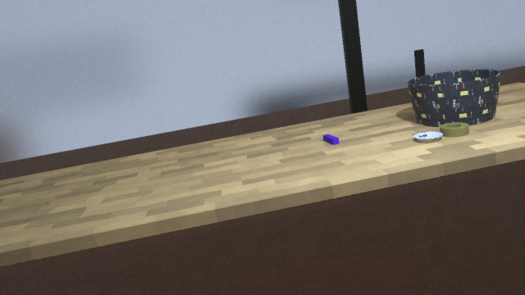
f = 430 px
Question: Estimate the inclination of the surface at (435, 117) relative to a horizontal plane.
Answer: About 80°

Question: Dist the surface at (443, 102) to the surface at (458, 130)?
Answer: About 10.3 cm

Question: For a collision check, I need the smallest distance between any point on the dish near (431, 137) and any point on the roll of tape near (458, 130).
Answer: About 0.6 cm

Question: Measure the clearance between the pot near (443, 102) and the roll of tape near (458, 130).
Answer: About 2.8 cm

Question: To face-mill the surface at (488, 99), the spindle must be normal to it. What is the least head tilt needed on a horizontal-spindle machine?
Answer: About 8°

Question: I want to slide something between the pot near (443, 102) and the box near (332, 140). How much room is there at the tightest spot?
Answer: About 22.9 cm

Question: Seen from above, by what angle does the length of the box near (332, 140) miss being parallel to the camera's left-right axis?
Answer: About 73°

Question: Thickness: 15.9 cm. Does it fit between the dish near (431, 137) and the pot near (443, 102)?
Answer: No

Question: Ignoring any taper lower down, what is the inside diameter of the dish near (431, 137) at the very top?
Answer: About 5.9 cm

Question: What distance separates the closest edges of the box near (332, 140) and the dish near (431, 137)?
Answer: About 18.0 cm

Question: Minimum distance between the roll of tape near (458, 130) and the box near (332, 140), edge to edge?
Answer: About 23.7 cm

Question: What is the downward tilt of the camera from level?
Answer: About 14°

